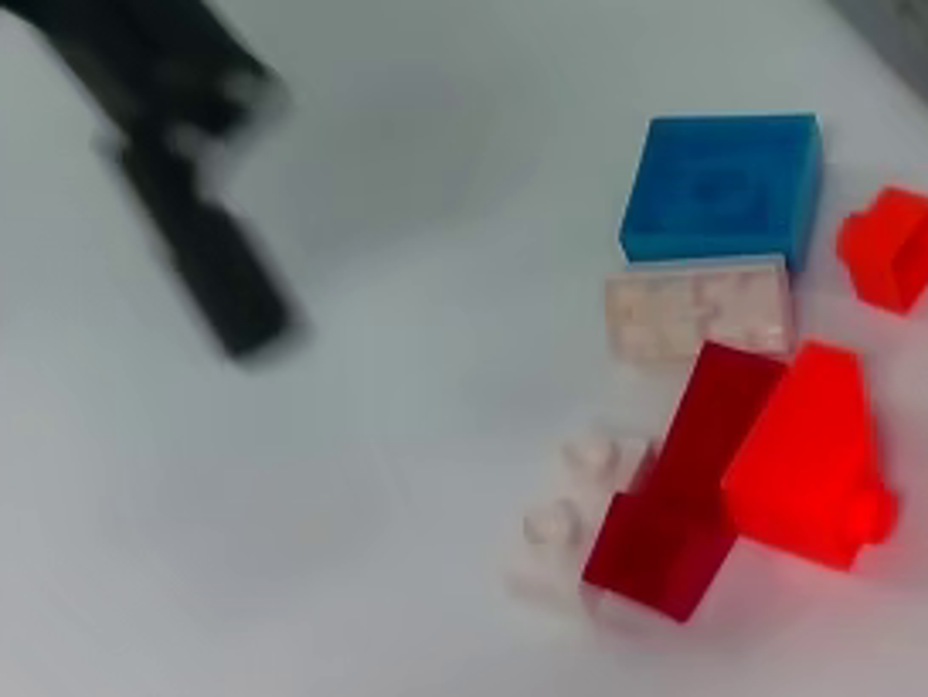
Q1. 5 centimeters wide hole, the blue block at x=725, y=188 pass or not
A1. Yep.

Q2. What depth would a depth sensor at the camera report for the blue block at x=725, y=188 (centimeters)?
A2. 38.2 centimeters.

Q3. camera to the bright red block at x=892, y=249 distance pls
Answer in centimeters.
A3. 35.2 centimeters.

